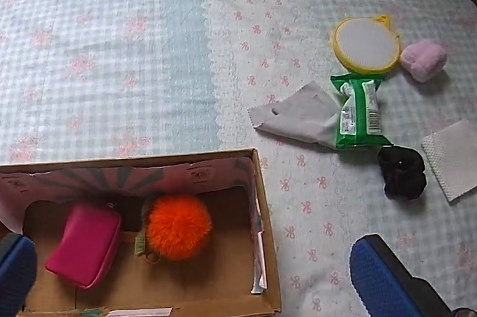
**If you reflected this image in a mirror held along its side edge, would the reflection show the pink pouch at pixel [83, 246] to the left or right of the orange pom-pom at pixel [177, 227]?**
Right

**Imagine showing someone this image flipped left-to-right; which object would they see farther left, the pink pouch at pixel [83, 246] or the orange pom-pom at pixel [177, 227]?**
The orange pom-pom

